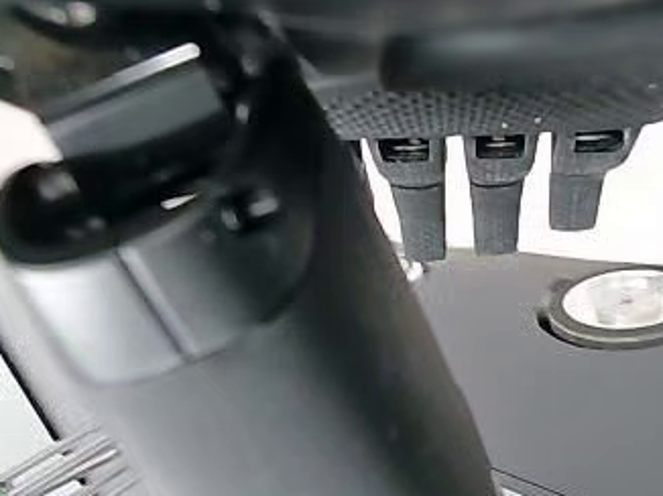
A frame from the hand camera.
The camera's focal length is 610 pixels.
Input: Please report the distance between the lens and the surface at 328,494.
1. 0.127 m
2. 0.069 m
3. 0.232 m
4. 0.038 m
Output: 2.
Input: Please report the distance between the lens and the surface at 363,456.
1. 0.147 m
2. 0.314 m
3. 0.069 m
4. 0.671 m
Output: 3.
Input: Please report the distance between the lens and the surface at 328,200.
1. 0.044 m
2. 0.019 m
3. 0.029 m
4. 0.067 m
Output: 4.
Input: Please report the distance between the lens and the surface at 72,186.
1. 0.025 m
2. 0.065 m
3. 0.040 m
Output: 2.
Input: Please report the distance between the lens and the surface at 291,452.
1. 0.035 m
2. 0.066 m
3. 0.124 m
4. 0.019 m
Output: 2.
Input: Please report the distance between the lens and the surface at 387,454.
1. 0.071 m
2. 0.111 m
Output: 1.
